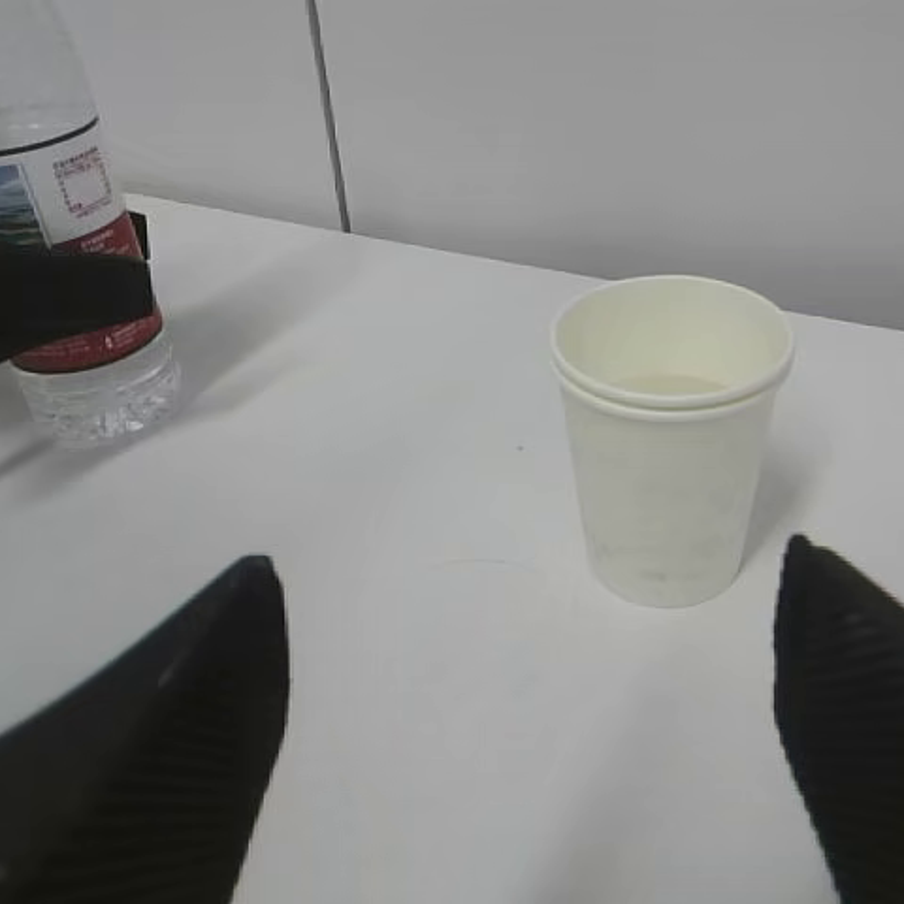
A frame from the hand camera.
- What does the cup at 671,443 measure lengthwise? (in cm)
- 10 cm.
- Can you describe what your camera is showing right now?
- Black gripper fingers frame a white surface holding stacked white cups, while another black gripper holds a clear plastic bottle with a red and white label at the left.
- Not the length, the width: how wide is the cup at 671,443? (in cm)
- 6 cm.
- what depth is the cup at 671,443 at
(in cm)
- 25 cm.
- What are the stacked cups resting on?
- The stacked cups are resting on a white tabletop.
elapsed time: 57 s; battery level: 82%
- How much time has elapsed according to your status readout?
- The elapsed time is 57 s.
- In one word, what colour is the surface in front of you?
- White
